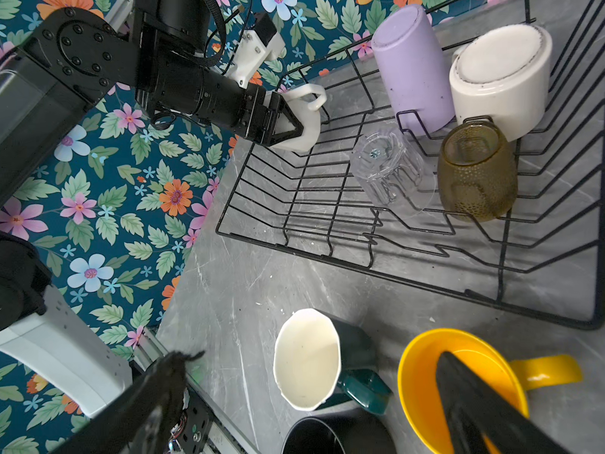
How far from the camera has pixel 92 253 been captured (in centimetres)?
65.3

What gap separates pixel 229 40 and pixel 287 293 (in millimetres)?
655

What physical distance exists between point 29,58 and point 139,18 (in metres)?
0.096

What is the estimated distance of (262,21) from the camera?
0.319 metres

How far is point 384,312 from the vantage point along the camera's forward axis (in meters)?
0.331

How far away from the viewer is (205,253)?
2.241 feet

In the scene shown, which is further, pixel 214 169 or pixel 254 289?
pixel 214 169

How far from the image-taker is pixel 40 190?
1.908ft

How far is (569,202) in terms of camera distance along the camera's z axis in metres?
0.250

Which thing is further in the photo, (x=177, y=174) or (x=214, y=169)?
(x=214, y=169)

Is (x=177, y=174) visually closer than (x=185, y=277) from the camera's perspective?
No

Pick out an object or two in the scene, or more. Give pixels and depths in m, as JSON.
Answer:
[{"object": "yellow mug", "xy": [421, 377], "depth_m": 0.222}]

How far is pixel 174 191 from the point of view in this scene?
781 mm

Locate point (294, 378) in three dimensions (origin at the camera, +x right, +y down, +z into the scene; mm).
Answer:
(-8, 149, 272)

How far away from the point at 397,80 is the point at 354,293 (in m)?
0.267

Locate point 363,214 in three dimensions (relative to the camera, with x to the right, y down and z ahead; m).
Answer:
(0.098, -0.019, 0.406)

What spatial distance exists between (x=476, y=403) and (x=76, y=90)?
1.127ft

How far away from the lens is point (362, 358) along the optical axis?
26.3cm
